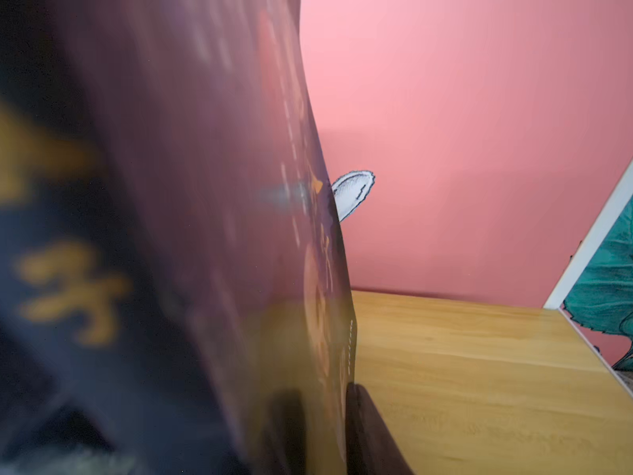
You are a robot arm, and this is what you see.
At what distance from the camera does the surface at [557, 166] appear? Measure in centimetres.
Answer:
31.1
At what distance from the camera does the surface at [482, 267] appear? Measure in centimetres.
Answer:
37.3
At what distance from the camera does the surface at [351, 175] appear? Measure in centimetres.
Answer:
32.8
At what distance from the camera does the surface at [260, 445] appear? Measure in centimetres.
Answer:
6.9
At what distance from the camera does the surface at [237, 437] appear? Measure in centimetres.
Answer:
6.5
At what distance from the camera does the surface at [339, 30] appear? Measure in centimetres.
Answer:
26.9
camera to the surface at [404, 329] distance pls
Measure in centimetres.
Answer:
21.1
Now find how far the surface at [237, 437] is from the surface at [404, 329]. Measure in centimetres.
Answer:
17.2
